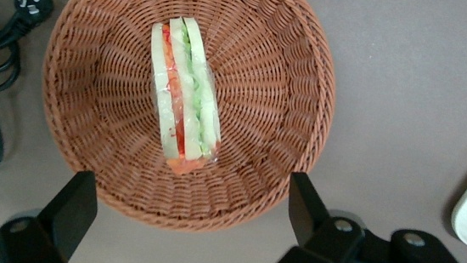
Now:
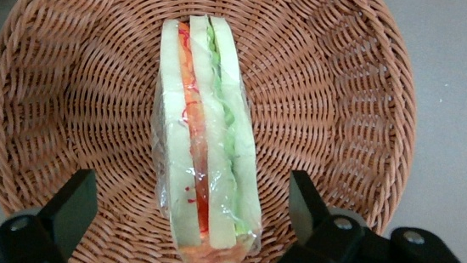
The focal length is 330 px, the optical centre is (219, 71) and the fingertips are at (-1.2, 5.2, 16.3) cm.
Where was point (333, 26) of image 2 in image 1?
[272, 13]
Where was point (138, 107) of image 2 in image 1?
[144, 86]
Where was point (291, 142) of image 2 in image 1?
[255, 99]
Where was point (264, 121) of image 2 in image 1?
[233, 86]
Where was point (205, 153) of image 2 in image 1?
[181, 108]
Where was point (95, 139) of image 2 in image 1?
[118, 112]
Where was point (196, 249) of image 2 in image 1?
[177, 161]
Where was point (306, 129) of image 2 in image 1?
[265, 89]
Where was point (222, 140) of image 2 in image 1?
[191, 99]
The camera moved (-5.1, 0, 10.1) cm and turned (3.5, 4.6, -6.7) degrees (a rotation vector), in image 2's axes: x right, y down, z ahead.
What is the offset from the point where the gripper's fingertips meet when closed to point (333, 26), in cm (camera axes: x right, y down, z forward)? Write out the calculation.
Same point in image 1: (272, 13)
Lens distortion: small
Corrected for the turn = (272, 13) rotated by (-3.5, -4.6, 6.7) degrees = (250, 39)
Parallax in x = 250 − 333 = -83 px
Pixels from centre = 250 − 219 = 31 px
Depth = (focal length × move right − pixels from centre × move ahead) ÷ parallax = (330 × (-5.1) − 31 × 10.1) ÷ (-83) = (-1683 − 313.1) ÷ (-83) = -1996.1 ÷ (-83) = 24.0 cm
Right of the camera = (x − centre x) × depth ÷ focal length = (333 − 219) × 24.0 ÷ 330 = 8.3 cm
Down from the camera = (y − centre y) × depth ÷ focal length = (26 − 71) × 24.0 ÷ 330 = -3.3 cm
From the fingertips = (right, down, depth) − fingertips = (8.3, -3.3, 24.0) − (-1.2, 5.2, 16.3) = (9.5, -8.5, 7.7) cm
Would closing now pinch that exact spot? no
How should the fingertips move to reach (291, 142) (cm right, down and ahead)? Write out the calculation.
Same point in image 1: (255, 99)
Lens distortion: small
Corrected for the turn = (255, 99) rotated by (-3.5, -4.6, 6.7) degrees = (224, 122)
Parallax in x = 224 − 291 = -67 px
Pixels from centre = 224 − 219 = 5 px
Depth = (focal length × move right − pixels from centre × move ahead) ÷ parallax = (330 × (-5.1) − 5 × 10.1) ÷ (-67) = (-1683 − 50.5) ÷ (-67) = -1733.5 ÷ (-67) = 25.9 cm
Right of the camera = (x − centre x) × depth ÷ focal length = (291 − 219) × 25.9 ÷ 330 = 5.7 cm
Down from the camera = (y − centre y) × depth ÷ focal length = (142 − 71) × 25.9 ÷ 330 = 5.6 cm
From the fingertips = (right, down, depth) − fingertips = (5.7, 5.6, 25.9) − (-1.2, 5.2, 16.3) = (6.9, 0.4, 9.6) cm
Would closing now pinch that exact spot? no
